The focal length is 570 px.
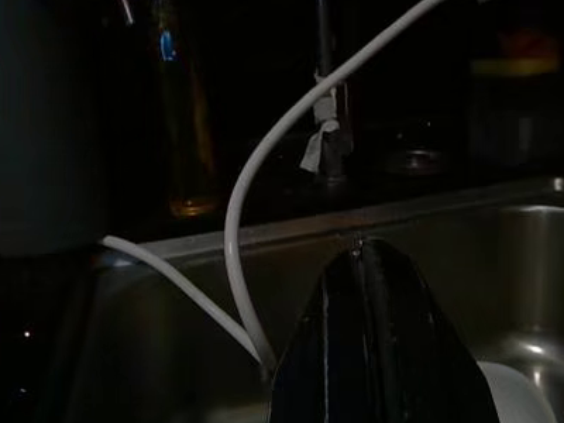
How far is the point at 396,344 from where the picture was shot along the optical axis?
7.5 centimetres

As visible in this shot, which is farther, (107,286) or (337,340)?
(107,286)

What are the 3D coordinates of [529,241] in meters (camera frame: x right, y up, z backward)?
(0.265, -0.033, -0.604)

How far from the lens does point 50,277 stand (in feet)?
1.609

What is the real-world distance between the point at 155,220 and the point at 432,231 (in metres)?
0.287

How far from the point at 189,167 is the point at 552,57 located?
0.417 metres

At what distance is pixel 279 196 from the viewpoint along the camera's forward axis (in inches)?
25.09

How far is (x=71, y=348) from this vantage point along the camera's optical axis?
0.410m

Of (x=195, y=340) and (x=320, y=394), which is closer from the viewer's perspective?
(x=320, y=394)

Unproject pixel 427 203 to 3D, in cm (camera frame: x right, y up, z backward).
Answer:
(15.7, 0.9, -61.2)

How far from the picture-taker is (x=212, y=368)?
578 mm

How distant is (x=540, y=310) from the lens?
61.7cm

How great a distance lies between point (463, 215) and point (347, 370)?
56.0 centimetres

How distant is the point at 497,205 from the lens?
2.009 feet

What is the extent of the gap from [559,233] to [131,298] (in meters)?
0.434

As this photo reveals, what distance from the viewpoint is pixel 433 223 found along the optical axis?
0.597 meters

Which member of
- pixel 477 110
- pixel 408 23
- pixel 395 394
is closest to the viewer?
pixel 395 394

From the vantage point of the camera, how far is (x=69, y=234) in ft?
1.727

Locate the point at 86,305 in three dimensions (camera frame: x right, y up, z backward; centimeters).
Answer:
(-15.8, -7.6, -48.2)

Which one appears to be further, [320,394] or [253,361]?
[253,361]

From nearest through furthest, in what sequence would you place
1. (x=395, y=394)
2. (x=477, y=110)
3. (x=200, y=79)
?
(x=395, y=394) → (x=200, y=79) → (x=477, y=110)

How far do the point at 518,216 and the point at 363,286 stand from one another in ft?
1.873

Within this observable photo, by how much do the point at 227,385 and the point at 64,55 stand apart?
0.347 meters
